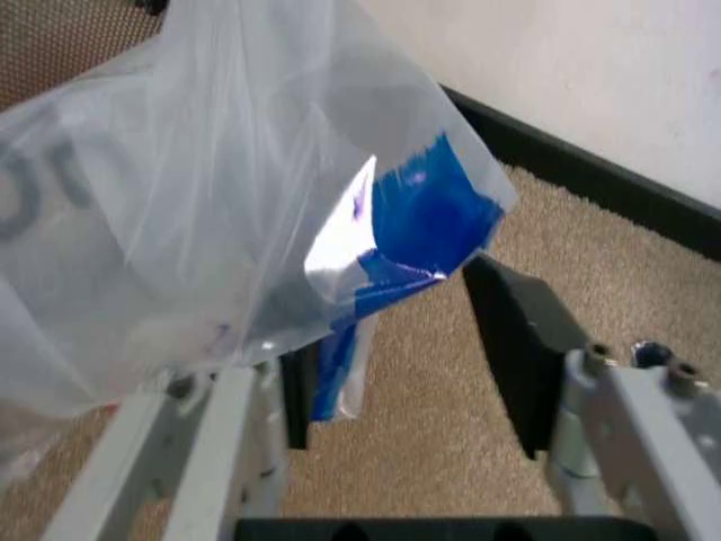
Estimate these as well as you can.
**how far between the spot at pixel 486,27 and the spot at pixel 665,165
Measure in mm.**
235

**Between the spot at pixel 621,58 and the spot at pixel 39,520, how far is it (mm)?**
586

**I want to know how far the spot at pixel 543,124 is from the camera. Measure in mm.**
413

